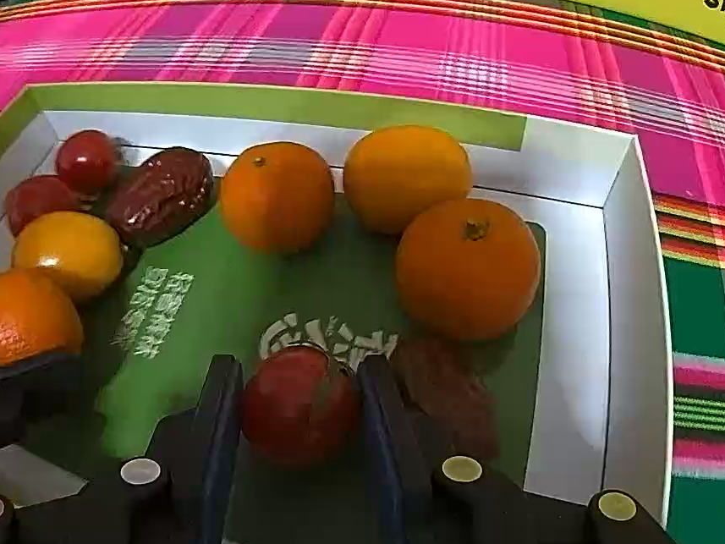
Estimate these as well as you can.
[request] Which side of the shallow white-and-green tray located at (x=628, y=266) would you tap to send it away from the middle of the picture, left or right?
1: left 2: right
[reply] 1
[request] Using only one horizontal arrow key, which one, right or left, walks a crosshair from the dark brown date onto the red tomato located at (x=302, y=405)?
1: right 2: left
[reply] 2
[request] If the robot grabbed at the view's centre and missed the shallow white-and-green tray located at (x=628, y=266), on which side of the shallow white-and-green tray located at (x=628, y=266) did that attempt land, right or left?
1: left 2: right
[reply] 1
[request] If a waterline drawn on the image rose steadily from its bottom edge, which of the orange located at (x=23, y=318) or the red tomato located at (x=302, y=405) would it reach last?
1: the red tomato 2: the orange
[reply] 2
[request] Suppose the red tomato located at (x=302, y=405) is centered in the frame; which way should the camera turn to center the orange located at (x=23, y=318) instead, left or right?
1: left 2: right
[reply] 1
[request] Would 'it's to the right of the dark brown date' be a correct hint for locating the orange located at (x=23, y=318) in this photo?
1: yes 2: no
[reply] 2
